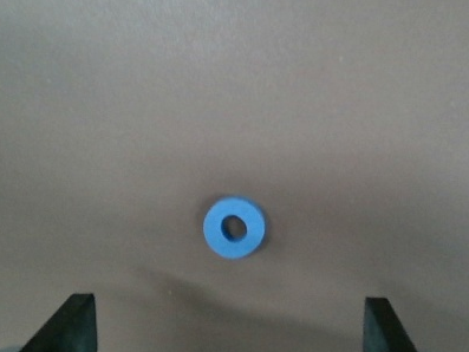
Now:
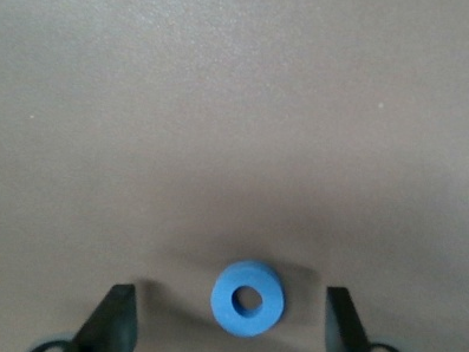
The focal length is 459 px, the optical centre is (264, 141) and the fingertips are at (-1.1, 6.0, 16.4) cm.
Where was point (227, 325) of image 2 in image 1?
[217, 248]
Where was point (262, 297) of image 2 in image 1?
[247, 224]
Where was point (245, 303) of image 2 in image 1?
[232, 229]
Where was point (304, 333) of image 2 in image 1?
[283, 257]
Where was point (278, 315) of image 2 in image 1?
[259, 240]
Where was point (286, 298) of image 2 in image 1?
[267, 225]
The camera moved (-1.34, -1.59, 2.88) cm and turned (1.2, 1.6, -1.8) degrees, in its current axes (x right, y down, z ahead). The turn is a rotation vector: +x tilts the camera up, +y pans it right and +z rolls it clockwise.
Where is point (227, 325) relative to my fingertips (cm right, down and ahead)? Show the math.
Same point in image 1: (217, 248)
Lens distortion: small
Without the rotation = (217, 248) rotated by (-1.2, -1.6, 1.8) degrees = (200, 257)
Shift in y = 257 - 325 = -68 px
Pixels from centre = 257 - 141 = 116 px
Depth = (focal length * move down - pixels from centre * move ahead) / shift = (459 * (-1.59) - 116 * 2.88) / (-68) = (-729.81 - 334.08) / (-68) = -1063.89 / (-68) = 15.6 cm
Right of the camera = (x - centre x) * depth / focal length = (227 - 264) * 15.6 / 459 = -1.3 cm
Down from the camera = (y - centre y) * depth / focal length = (325 - 141) * 15.6 / 459 = 6.3 cm
From the fingertips = (right, down, depth) - fingertips = (-1.3, 6.3, 15.6) - (-1.1, 6.0, 16.4) = (-0.2, 0.3, -0.8) cm
Between the fingers? yes
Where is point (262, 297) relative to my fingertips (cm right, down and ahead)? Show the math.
Same point in image 1: (247, 224)
Lens distortion: small
Without the rotation = (247, 224) rotated by (-1.2, -1.6, 1.8) degrees = (231, 233)
Shift in y = 233 - 297 = -64 px
Pixels from centre = 233 - 141 = 92 px
Depth = (focal length * move down - pixels from centre * move ahead) / shift = (459 * (-1.59) - 92 * 2.88) / (-64) = (-729.81 - 264.96) / (-64) = -994.77 / (-64) = 15.5 cm
Right of the camera = (x - centre x) * depth / focal length = (262 - 264) * 15.5 / 459 = -0.1 cm
Down from the camera = (y - centre y) * depth / focal length = (297 - 141) * 15.5 / 459 = 5.3 cm
From the fingertips = (right, down, depth) - fingertips = (-0.1, 5.3, 15.5) - (-1.1, 6.0, 16.4) = (1.0, -0.7, -0.9) cm
Between the fingers? yes
